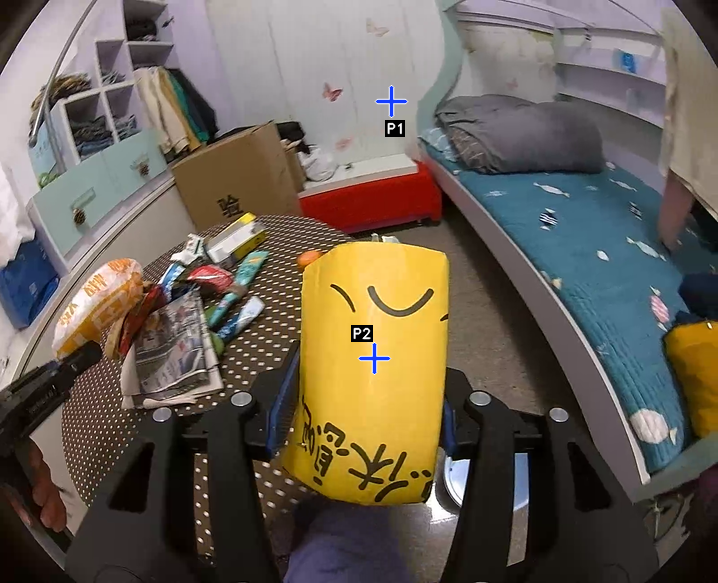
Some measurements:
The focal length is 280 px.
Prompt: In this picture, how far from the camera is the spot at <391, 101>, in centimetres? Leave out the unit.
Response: 144.7

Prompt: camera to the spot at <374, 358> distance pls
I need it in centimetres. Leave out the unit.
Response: 7.8

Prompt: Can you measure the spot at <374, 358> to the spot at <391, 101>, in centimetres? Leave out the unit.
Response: 176.2

